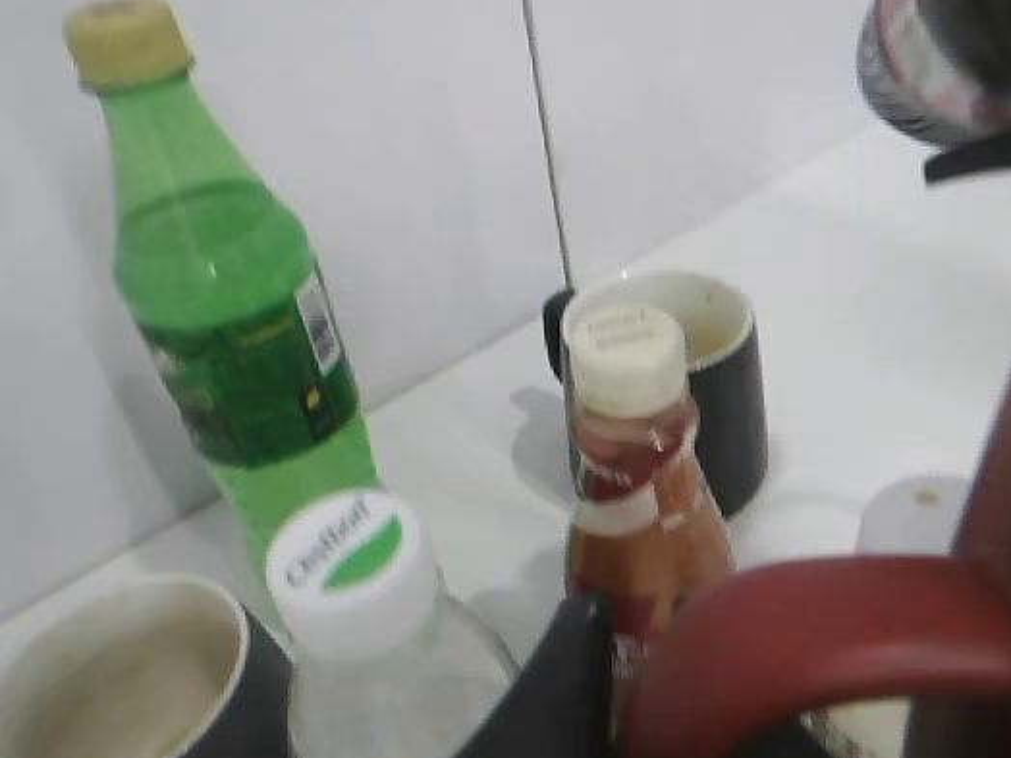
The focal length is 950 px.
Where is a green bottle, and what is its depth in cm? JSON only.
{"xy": [217, 265], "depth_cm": 29.7}
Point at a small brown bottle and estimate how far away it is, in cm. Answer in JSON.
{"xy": [649, 539], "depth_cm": 28.5}
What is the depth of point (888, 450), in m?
0.45
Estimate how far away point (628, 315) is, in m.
0.27
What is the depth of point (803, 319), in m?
0.55
